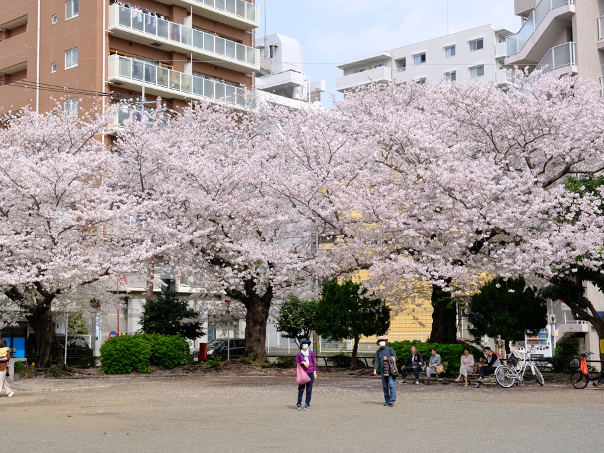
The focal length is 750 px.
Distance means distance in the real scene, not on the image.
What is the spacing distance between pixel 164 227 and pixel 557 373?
14.3 metres

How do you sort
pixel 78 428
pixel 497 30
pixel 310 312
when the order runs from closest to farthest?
pixel 78 428 → pixel 310 312 → pixel 497 30

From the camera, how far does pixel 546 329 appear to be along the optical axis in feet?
103

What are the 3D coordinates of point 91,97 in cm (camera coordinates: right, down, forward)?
(-1137, -696, 4033)

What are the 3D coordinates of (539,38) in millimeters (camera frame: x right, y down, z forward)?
(11710, -9293, 37188)

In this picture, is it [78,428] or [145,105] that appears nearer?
[78,428]

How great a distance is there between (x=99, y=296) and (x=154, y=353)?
10.3ft

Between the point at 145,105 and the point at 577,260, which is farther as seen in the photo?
the point at 145,105

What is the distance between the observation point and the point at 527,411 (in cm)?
1519

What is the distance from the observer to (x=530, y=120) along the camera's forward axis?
77.6ft

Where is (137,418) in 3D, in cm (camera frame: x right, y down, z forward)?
(-313, 366, 1422)

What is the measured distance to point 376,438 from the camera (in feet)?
37.2

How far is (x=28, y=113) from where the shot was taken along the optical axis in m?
32.3

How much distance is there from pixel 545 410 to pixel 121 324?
3147 cm

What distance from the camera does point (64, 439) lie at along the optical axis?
37.1 feet

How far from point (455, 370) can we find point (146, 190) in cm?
1314

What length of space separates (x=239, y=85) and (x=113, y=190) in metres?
20.6

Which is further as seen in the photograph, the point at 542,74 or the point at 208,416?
the point at 542,74

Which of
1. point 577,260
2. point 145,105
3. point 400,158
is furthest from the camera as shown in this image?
point 145,105

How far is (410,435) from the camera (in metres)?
11.7

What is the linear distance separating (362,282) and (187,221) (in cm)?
674

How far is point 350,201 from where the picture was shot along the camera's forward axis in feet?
82.5

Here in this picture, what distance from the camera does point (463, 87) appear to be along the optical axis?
27911 millimetres
